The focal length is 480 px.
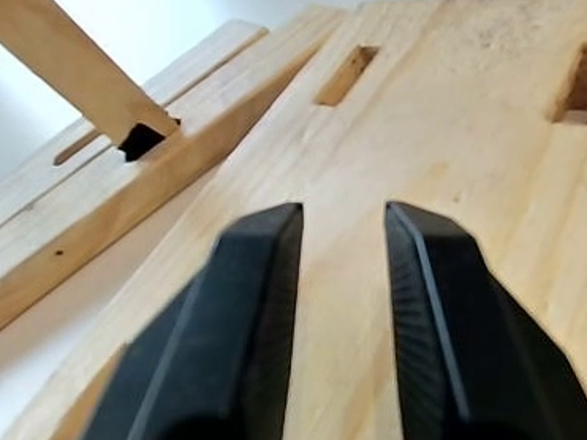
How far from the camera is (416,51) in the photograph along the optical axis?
170 millimetres

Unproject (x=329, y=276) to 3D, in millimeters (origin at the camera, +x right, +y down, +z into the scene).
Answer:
(10, 14, 124)

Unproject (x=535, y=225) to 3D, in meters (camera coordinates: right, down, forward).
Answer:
(0.056, 0.001, 0.108)

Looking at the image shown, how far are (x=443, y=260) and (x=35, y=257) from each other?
0.187 metres

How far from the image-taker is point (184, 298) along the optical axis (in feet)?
0.238

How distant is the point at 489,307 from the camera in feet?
0.213

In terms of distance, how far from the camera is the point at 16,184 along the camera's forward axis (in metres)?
0.255

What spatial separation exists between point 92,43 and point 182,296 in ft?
0.501

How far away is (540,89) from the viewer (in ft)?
0.438

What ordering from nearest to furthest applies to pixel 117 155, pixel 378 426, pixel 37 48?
pixel 378 426 → pixel 37 48 → pixel 117 155

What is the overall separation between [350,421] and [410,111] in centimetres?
9.6

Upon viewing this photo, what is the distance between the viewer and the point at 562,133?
120 mm

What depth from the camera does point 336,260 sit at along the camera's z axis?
0.416ft

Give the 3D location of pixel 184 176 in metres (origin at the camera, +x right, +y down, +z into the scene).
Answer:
(-0.049, -0.020, 0.220)

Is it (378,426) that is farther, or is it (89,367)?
(89,367)

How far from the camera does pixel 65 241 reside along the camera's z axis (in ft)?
0.693

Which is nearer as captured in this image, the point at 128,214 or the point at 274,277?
the point at 274,277

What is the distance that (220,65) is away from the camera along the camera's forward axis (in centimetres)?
24.7

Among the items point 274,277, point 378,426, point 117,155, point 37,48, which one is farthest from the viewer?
point 117,155

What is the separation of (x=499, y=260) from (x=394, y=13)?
130 mm

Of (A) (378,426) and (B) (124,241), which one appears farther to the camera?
(B) (124,241)

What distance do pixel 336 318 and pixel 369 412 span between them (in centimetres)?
2.4

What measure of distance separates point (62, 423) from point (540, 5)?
0.194 metres
